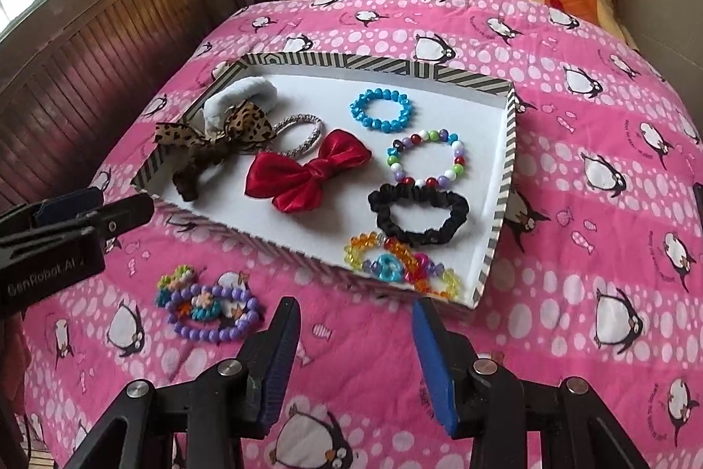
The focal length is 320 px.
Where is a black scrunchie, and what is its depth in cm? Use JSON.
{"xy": [380, 200], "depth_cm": 24.5}
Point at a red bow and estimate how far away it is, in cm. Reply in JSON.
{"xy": [294, 186], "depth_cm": 24.8}
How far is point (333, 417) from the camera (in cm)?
17.9
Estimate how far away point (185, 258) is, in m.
0.257
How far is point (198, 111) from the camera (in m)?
0.324
